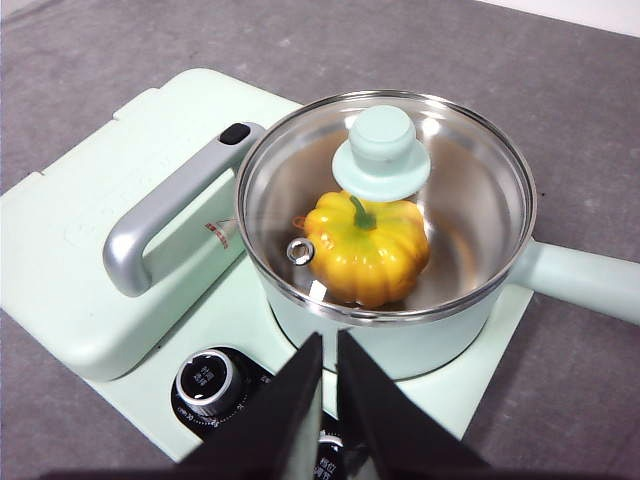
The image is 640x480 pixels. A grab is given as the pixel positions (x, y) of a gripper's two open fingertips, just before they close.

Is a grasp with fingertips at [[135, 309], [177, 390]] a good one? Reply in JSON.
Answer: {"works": false, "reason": "finger_hits_object"}

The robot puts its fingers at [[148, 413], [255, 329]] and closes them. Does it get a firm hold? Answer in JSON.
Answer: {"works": false, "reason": "blocked"}

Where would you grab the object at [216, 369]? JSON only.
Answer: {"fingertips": [[190, 342], [243, 434]]}

